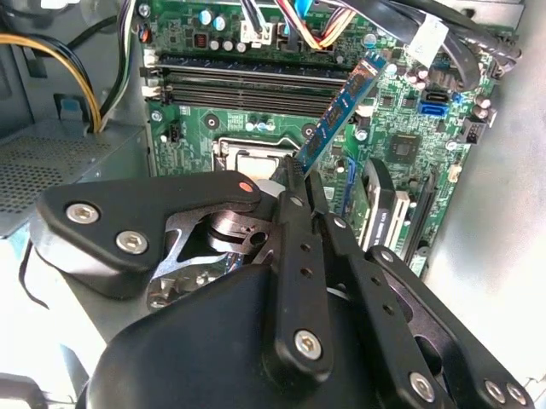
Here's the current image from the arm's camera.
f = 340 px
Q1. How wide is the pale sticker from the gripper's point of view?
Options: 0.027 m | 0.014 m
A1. 0.014 m

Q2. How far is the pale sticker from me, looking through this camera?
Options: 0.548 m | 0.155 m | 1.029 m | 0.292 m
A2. 0.155 m

